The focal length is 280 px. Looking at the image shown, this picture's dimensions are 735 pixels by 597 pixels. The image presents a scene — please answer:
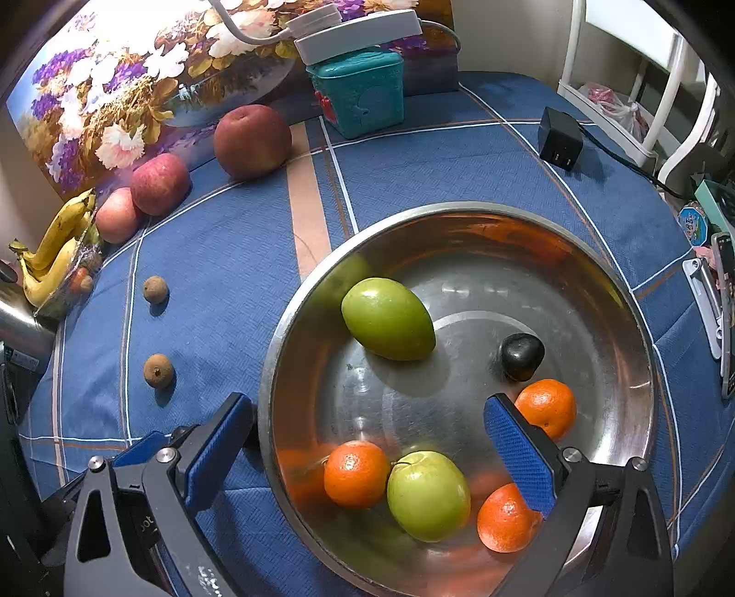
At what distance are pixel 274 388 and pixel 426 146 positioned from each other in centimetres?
24.2

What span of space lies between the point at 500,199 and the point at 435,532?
232 mm

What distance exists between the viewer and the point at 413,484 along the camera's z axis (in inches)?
4.23

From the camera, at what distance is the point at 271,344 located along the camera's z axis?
0.144 metres

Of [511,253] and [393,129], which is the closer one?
[511,253]

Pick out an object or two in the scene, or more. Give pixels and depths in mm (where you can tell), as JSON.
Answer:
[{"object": "dark fruit", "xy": [522, 356], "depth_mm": 134}, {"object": "steel bowl", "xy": [460, 216], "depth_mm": 159}, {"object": "black adapter", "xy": [561, 145], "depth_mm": 182}, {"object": "steel kettle", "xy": [19, 329]}]

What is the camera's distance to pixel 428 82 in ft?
0.846

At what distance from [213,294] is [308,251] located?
85 millimetres

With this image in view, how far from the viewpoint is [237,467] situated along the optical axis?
0.152m

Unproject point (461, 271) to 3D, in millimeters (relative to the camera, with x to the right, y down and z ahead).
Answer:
(62, -29, 175)

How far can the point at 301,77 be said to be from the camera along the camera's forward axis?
229mm

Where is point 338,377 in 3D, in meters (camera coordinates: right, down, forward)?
(-0.017, 0.037, 0.164)

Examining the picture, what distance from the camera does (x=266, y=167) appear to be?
0.227m

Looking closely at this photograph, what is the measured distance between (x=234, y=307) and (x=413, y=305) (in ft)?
0.431

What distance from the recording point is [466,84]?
278 millimetres

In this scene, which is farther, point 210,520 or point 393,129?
point 393,129

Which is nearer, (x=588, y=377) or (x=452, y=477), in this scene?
(x=452, y=477)

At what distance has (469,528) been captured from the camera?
0.395ft
